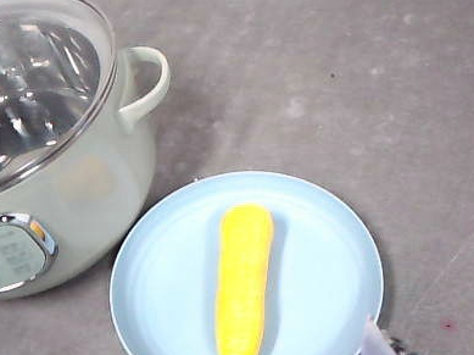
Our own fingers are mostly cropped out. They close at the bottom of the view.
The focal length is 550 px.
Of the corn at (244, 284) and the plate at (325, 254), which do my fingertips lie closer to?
corn
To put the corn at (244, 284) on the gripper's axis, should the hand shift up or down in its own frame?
down
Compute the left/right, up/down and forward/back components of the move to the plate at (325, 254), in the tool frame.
right by 11.6 cm; down by 9.1 cm; forward by 27.4 cm
